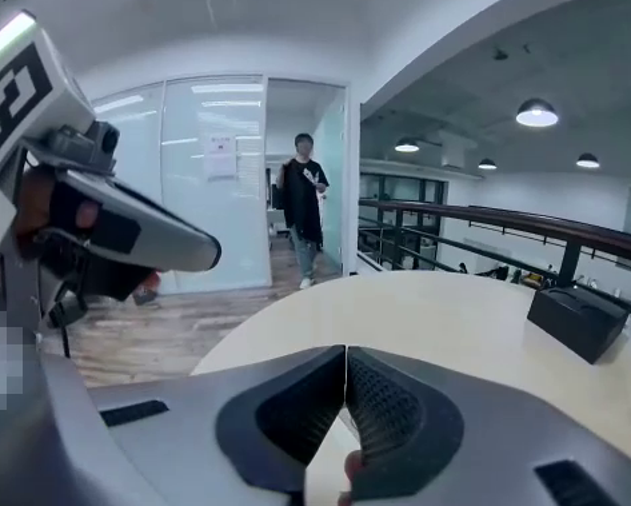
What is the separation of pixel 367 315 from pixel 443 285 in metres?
0.299

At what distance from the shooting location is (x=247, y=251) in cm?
224.4

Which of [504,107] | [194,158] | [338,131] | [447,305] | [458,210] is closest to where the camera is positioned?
[447,305]

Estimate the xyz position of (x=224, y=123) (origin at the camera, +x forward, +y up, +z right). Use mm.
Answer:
(1812, 1299, -963)

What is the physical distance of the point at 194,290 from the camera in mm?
2264

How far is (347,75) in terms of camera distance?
1813mm

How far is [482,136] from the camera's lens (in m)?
4.009

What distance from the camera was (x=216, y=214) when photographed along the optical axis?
208.3 cm

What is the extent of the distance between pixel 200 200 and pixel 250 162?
0.657m

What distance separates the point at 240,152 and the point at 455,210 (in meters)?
2.008

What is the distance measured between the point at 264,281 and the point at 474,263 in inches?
244.37

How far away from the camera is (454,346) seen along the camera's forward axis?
301 mm

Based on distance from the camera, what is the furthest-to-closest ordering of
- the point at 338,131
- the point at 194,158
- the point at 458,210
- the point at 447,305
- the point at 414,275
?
1. the point at 338,131
2. the point at 194,158
3. the point at 458,210
4. the point at 414,275
5. the point at 447,305

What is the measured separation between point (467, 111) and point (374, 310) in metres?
5.399

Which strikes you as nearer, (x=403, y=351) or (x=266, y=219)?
(x=403, y=351)

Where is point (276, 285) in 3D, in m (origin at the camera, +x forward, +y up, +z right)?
(2.415, -0.381, -0.467)

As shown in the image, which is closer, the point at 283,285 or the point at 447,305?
the point at 447,305

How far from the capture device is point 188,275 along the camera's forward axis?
2211 mm

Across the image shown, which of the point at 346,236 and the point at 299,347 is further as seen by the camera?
the point at 346,236

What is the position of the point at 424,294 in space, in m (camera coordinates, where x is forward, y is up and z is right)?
(0.505, -0.119, 0.303)

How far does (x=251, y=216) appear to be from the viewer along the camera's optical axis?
84.56 inches

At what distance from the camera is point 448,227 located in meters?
5.882

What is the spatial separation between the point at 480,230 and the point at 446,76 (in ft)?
15.399
